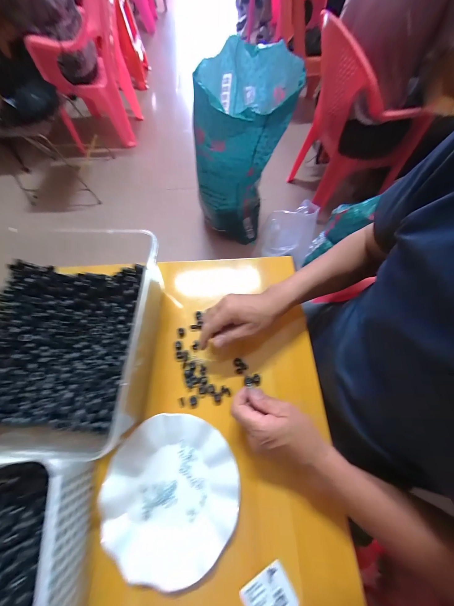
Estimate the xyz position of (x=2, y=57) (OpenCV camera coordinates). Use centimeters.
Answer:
(-116.4, -127.1, 117.2)

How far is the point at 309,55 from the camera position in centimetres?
129.7

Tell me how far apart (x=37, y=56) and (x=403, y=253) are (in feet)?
5.826

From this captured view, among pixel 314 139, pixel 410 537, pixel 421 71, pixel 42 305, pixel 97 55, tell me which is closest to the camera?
pixel 410 537

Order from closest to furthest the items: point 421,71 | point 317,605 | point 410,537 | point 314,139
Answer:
point 410,537
point 317,605
point 421,71
point 314,139

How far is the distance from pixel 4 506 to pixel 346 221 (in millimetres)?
1043

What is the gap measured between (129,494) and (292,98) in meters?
0.957

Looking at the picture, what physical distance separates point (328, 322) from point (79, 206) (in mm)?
1409

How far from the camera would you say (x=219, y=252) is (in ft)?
3.851

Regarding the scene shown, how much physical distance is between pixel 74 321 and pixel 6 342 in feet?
0.313

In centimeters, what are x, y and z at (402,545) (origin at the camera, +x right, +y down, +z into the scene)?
(19.4, 26.8, 25.0)

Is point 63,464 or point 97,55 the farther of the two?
point 97,55

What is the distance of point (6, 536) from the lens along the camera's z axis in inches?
10.63

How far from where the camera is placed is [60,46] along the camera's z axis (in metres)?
1.021

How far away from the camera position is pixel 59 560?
0.775 feet

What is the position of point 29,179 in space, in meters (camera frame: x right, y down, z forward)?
(-1.105, -0.688, 1.264)

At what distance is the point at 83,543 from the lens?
0.907ft

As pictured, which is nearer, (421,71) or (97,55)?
(421,71)

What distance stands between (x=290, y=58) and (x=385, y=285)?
33.98 inches

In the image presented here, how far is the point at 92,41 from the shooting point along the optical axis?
3.843ft

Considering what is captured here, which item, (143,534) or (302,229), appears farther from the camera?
(302,229)

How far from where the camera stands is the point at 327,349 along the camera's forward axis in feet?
1.321

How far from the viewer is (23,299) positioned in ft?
1.304
